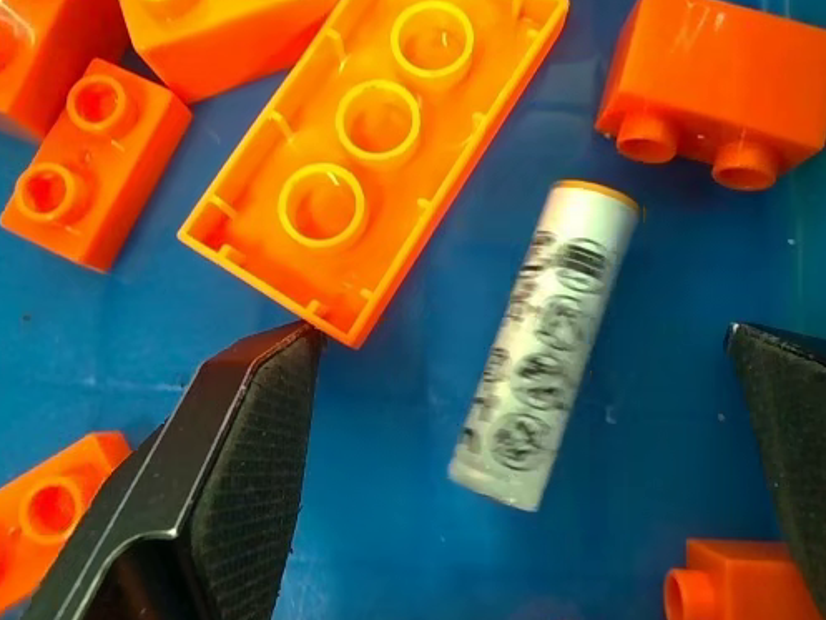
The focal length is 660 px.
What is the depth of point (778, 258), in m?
0.105
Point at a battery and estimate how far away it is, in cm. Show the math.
Position in the image: (539, 356)
Edge pixels: (490, 496), (600, 186)
Size in the image = √((600 - 490)² + (496 - 186)²) = 329 px
Actual size ≈ 4.6 cm
Distance from the camera = focal length × actual size / size in the image = 660 × 4.6 / 329 = 9.2 cm
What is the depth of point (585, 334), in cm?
9.4
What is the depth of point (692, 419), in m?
0.103
